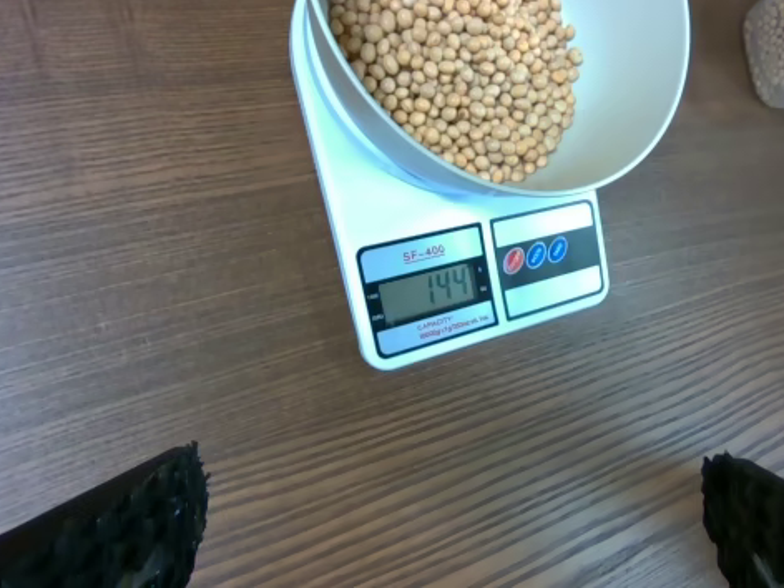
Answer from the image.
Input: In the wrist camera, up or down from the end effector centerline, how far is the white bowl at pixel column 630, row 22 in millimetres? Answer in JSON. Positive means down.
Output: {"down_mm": -75}
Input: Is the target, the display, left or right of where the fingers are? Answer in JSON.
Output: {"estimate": "left"}
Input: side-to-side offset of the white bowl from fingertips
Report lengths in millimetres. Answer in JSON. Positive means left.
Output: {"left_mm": -78}
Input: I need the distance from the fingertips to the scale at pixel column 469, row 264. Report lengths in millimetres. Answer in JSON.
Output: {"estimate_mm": 190}
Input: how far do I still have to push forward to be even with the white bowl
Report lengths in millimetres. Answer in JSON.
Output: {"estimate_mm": 218}
